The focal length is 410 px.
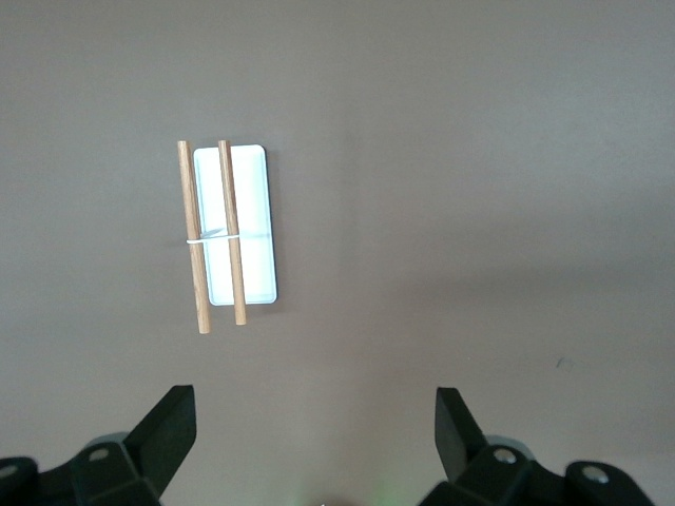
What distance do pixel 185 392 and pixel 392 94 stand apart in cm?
54.8

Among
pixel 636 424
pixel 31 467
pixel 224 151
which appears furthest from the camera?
pixel 636 424

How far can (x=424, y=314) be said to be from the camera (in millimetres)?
644

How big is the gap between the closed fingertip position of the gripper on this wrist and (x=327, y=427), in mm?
560

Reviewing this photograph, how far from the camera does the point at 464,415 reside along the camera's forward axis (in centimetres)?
12.7

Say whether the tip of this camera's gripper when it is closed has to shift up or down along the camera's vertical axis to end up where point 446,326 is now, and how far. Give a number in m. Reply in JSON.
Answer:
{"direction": "down", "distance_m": 0.047}

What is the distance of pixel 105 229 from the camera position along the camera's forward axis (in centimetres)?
63.5

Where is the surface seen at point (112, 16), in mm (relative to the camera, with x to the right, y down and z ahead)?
(-330, -349, 586)

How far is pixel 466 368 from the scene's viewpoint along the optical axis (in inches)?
25.84

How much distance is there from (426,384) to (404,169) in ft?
1.13

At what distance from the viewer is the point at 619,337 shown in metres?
0.64

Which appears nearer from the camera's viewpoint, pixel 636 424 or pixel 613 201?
pixel 613 201

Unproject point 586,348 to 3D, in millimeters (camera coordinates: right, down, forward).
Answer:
(392, 145, 647)

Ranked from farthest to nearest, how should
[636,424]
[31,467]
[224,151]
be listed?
[636,424] > [224,151] > [31,467]

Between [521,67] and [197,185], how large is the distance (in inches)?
19.87

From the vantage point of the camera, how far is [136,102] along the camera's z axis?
0.60 m

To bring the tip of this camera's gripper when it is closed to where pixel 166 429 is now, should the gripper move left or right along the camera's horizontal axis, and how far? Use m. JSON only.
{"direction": "left", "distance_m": 0.044}

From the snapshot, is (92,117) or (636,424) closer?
(92,117)

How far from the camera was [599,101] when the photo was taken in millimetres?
589

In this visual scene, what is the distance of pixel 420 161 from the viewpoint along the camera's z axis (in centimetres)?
60.8

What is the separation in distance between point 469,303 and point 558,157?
0.25m

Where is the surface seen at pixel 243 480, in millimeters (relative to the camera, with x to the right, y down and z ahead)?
(-168, 383, 697)

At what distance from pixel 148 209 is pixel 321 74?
332 mm

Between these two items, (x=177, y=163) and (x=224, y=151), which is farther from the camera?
(x=177, y=163)

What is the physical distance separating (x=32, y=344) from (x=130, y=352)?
16.3 cm

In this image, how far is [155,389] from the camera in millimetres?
675

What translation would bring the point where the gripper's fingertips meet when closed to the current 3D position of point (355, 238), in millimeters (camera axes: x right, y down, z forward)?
(33, -91, 464)
